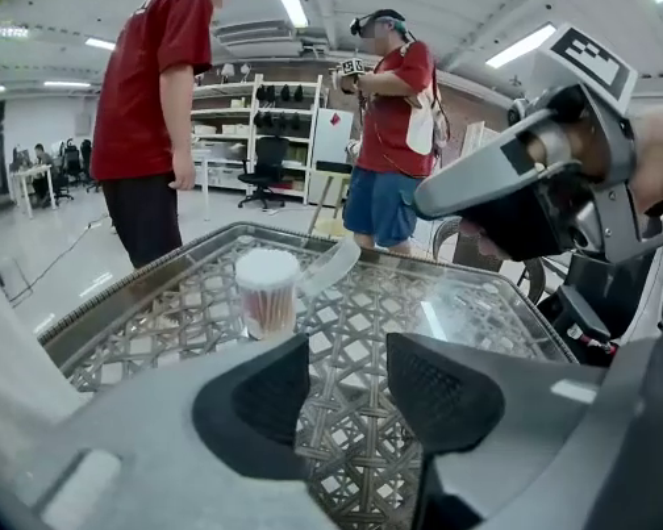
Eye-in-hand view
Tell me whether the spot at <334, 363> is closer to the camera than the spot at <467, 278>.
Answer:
Yep.
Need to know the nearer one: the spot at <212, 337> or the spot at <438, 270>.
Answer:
The spot at <212, 337>.
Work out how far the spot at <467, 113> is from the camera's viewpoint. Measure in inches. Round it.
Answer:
About 97 inches.
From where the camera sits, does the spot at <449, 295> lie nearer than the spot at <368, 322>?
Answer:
Nope.
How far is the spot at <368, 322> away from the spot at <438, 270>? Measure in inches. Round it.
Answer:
About 8 inches.
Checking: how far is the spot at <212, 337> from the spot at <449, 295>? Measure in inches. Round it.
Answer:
About 14 inches.
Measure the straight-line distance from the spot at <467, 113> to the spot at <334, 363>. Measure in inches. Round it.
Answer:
About 172 inches.
